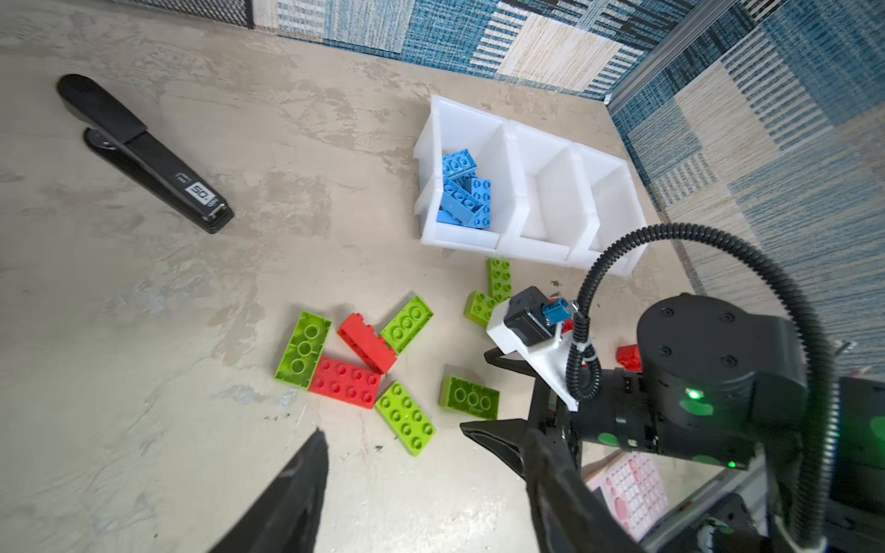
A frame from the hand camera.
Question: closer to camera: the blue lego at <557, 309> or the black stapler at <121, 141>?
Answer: The blue lego

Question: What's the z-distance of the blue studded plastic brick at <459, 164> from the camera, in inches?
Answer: 17.1 inches

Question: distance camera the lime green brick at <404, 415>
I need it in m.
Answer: 0.311 metres

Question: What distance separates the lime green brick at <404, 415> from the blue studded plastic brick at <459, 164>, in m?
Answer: 0.309 metres

